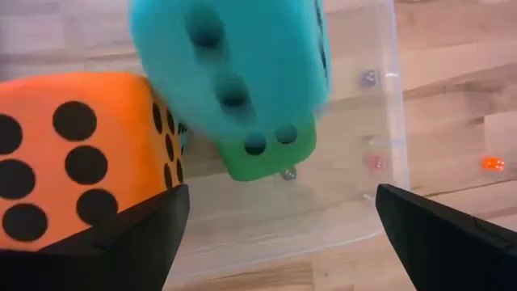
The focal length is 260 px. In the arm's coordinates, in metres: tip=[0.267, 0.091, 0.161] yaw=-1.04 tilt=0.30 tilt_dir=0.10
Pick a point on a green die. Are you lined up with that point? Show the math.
Green die: pixel (262, 149)
Spot straight below the gripper: (258, 163)
Error right in the picture ≈ 0.004 m
Error up in the picture ≈ 0.010 m
Picture right, in the arm's axes = (cos(yaw), sin(yaw)) = (cos(-1.04), sin(-1.04)) = (0.506, -0.862)
Picture up, in the arm's axes = (-sin(yaw), cos(yaw)) = (0.862, 0.506)
Move = error right · picture right + error up · picture up = 0.004 · (0.506, -0.862) + 0.010 · (0.862, 0.506) = (0.011, 0.002) m
Target = tip + move = (0.267, 0.091) + (0.011, 0.002) = (0.278, 0.093) m
Length of the move = √(0.011² + 0.002²) = 0.011 m
Lined up (within 0.02 m)? 0.011 < 0.02, so yes
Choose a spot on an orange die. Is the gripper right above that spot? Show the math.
Orange die: pixel (73, 162)
Spot straight below the gripper: (258, 163)
Error right in the picture ≈ -0.088 m
Error up in the picture ≈ 0.014 m
Picture right, in the arm's axes = (cos(yaw), sin(yaw)) = (cos(-1.04), sin(-1.04)) = (0.506, -0.862)
Picture up, in the arm's axes = (-sin(yaw), cos(yaw)) = (0.862, 0.506)
Move = error right · picture right + error up · picture up = -0.088 · (0.506, -0.862) + 0.014 · (0.862, 0.506) = (-0.032, 0.083) m
Target = tip + move = (0.267, 0.091) + (-0.032, 0.083) = (0.235, 0.174) m
Length of the move = √((-0.032)² + 0.083²) = 0.089 m
Lined up (within 0.02 m)? 0.089 ≥ 0.02, so no
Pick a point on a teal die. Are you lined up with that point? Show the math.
Teal die: pixel (234, 65)
Spot straight below the gripper: (258, 163)
Error right in the picture ≈ -0.020 m
Error up in the picture ≈ 0.051 m
Picture right, in the arm's axes = (cos(yaw), sin(yaw)) = (cos(-1.04), sin(-1.04)) = (0.506, -0.862)
Picture up, in the arm's axes = (-sin(yaw), cos(yaw)) = (0.862, 0.506)
Move = error right · picture right + error up · picture up = -0.020 · (0.506, -0.862) + 0.051 · (0.862, 0.506) = (0.034, 0.043) m
Target = tip + move = (0.267, 0.091) + (0.034, 0.043) = (0.301, 0.134) m
Length of the move = √(0.034² + 0.043²) = 0.055 m
Lined up (within 0.02 m)? 0.055 ≥ 0.02, so no
